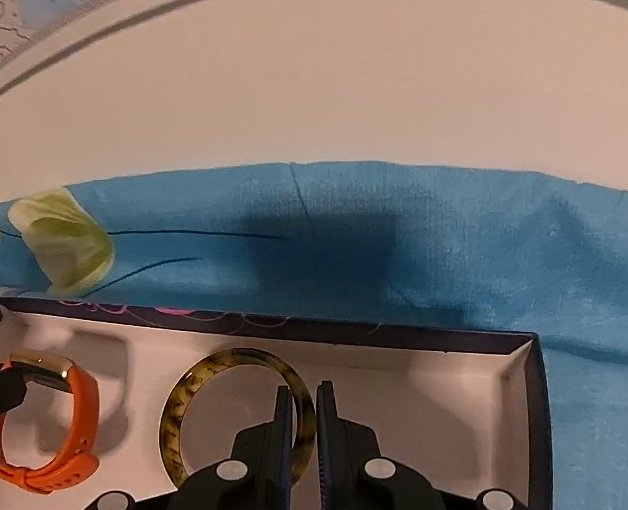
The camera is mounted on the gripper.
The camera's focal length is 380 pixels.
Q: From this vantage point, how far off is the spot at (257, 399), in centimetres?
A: 14.6 centimetres
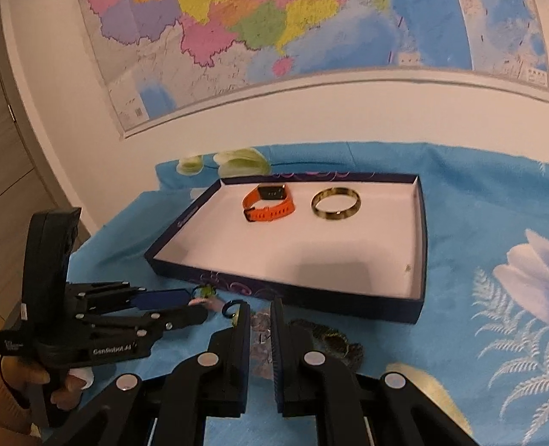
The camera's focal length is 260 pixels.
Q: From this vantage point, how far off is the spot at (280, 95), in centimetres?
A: 38.3 centimetres
